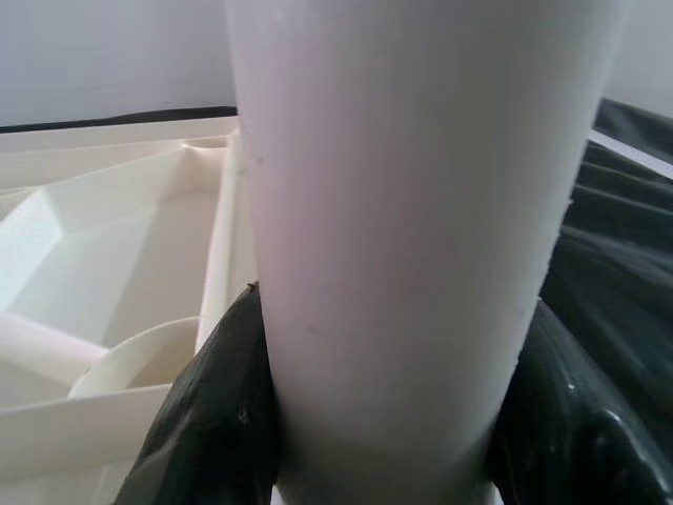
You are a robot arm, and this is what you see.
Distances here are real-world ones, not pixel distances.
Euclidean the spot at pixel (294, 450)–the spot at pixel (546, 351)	40 mm
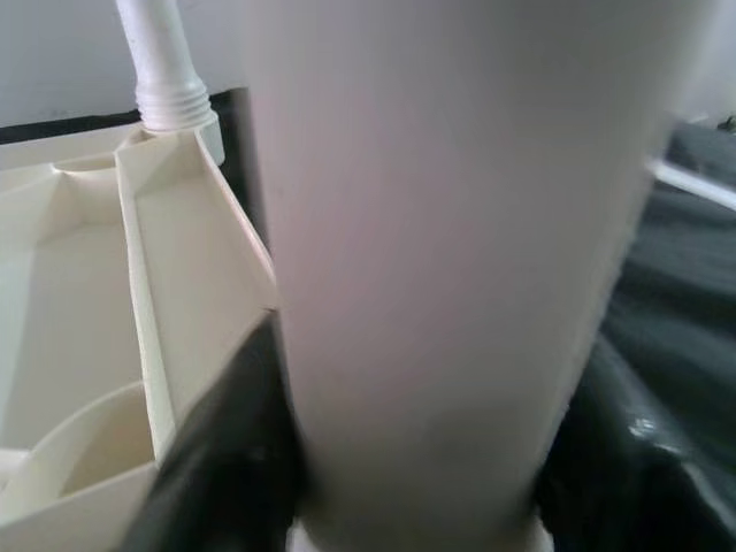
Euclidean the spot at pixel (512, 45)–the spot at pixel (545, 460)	51 mm
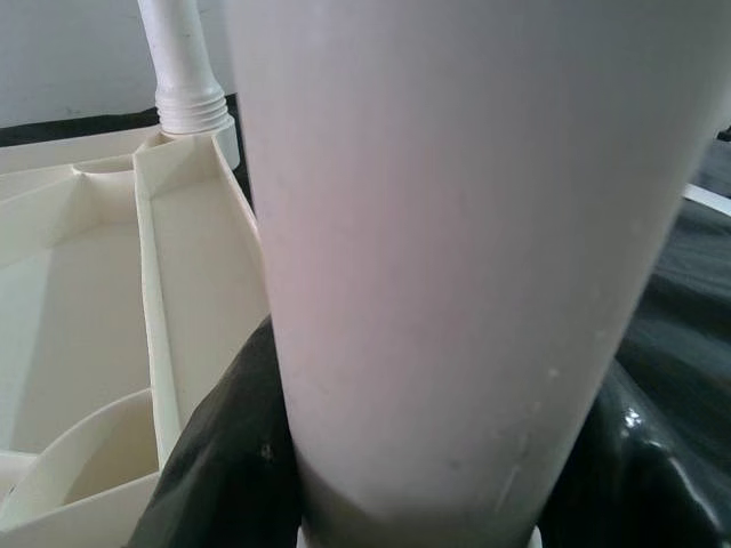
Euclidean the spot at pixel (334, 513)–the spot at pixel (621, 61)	62 mm
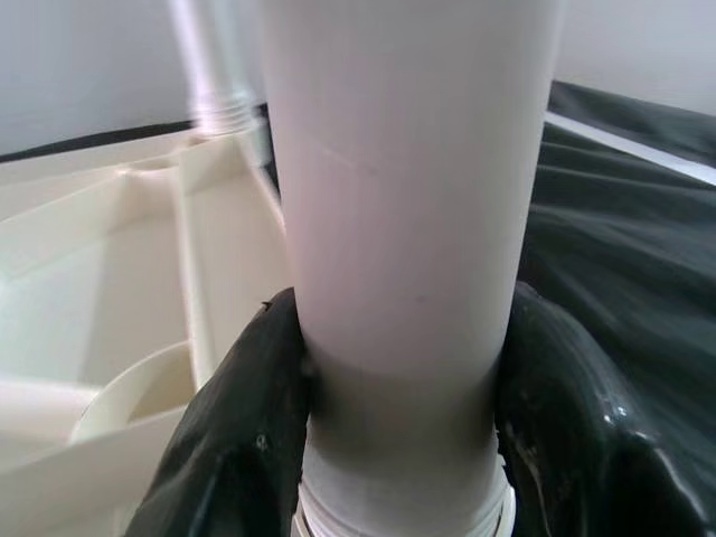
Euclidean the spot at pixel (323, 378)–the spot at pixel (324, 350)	6 mm
